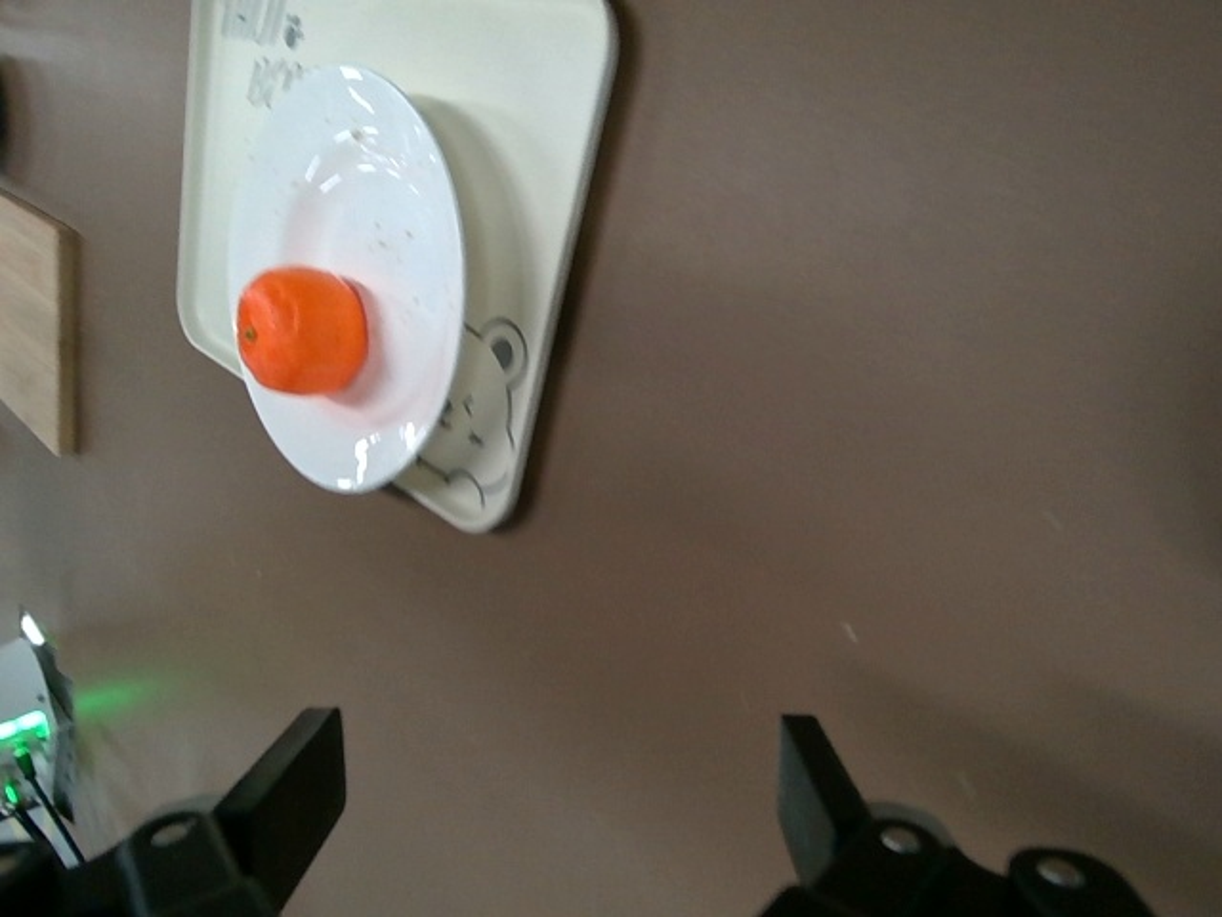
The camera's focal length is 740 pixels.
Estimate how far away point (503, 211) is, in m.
0.363
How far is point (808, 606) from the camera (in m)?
0.293
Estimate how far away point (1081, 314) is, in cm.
22.6
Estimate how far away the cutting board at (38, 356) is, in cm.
78.9
